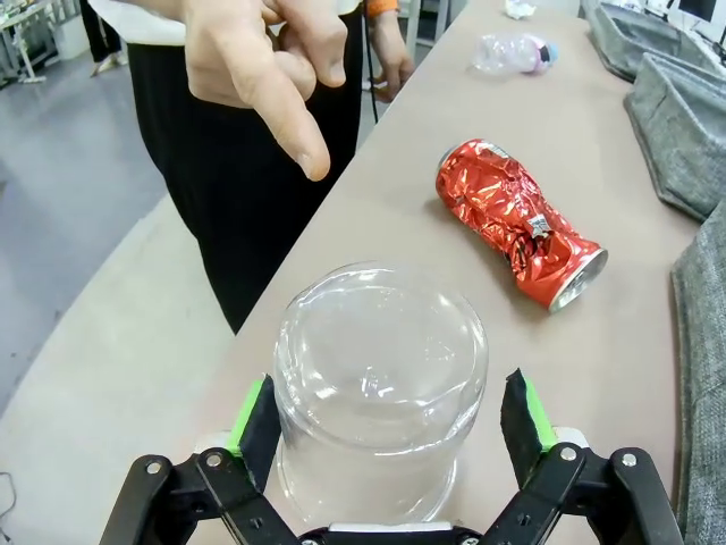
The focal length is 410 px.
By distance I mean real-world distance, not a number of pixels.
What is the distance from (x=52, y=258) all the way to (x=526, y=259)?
195.6 cm

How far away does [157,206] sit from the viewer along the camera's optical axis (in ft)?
5.480

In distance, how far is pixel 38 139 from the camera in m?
2.094

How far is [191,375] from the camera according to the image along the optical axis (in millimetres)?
1195

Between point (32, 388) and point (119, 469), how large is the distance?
1.709 feet

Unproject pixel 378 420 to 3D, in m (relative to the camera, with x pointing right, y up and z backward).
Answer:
(0.003, -0.038, -0.107)

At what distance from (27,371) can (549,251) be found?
1695 mm

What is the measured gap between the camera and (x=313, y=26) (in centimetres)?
18.1

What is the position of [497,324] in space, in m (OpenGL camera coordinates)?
(0.078, -0.027, -0.237)

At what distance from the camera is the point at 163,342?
1.263 meters

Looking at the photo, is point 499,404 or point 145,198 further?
point 145,198

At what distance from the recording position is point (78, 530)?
0.822 metres

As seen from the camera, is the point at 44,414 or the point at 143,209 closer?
the point at 44,414

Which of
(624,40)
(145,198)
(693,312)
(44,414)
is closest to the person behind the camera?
(693,312)

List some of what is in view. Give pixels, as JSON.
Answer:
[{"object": "upturned clear cup", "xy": [380, 385]}]

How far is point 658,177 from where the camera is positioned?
13.24 inches

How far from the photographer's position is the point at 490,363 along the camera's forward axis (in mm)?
220

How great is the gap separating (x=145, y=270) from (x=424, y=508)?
1.566 metres
